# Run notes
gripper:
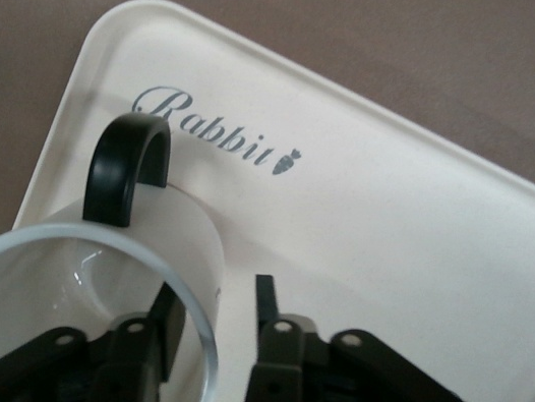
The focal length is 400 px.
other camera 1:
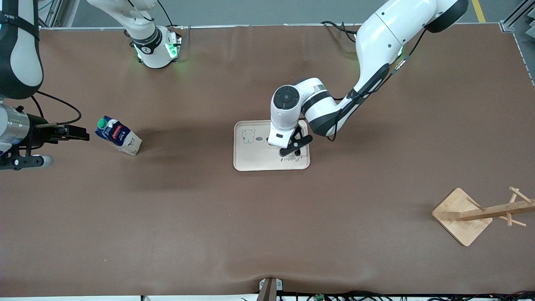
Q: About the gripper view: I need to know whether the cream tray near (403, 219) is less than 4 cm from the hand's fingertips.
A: no
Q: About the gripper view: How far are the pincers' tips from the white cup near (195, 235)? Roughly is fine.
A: 3 cm
